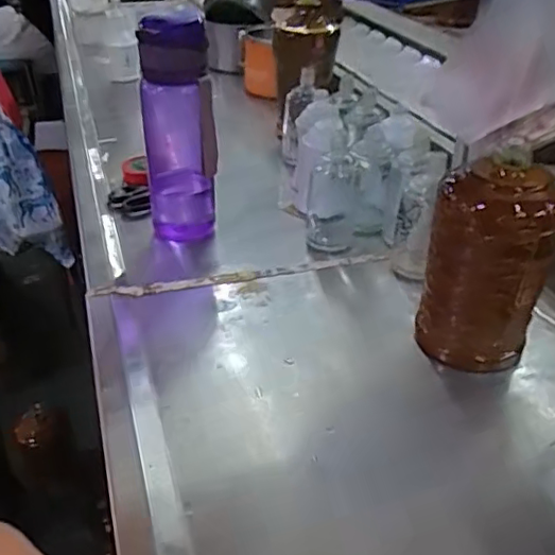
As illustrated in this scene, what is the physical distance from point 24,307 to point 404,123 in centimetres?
146.6

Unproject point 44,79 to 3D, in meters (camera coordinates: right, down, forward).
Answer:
(-0.920, -0.782, 2.433)

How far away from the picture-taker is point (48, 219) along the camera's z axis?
1063 mm

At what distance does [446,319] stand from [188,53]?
341 mm

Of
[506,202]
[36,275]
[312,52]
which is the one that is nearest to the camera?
[506,202]

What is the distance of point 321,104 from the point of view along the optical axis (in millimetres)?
770

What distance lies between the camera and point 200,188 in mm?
677

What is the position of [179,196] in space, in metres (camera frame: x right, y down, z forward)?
(-0.108, -0.089, 0.689)

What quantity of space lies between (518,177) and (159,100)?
34.7 centimetres

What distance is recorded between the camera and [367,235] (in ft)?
2.40

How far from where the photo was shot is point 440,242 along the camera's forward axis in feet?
1.67

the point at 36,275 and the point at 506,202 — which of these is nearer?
the point at 506,202

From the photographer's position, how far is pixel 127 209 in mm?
766

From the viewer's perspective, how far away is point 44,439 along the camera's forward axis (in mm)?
1036

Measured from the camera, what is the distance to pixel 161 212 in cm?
70.5

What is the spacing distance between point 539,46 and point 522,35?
15 mm

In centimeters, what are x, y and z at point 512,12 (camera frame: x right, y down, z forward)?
(17.6, -20.0, 49.3)

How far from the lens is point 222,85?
3.988 ft

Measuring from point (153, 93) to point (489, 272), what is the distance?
357mm

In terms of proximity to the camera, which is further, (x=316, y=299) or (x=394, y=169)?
(x=394, y=169)

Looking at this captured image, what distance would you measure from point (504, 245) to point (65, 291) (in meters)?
1.61

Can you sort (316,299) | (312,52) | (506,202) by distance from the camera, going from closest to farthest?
(506,202), (316,299), (312,52)

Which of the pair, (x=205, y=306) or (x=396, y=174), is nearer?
(x=205, y=306)
